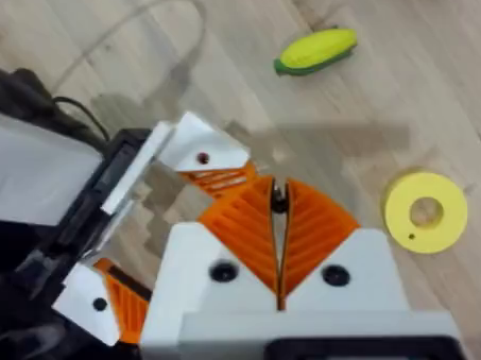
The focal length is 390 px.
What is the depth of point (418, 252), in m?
0.43
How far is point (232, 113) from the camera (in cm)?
44.0
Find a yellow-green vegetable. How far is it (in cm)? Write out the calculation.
Location: (316, 50)
Endpoints: (274, 68), (356, 35)
Size in the image = sqrt((356 - 274)**2 + (68 - 35)**2) = 88 px
True size ~ 9.1 cm
Depth = focal length * true size / size in the image = 390 * 9.1 / 88 = 40.3 cm
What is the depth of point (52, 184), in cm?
23.5
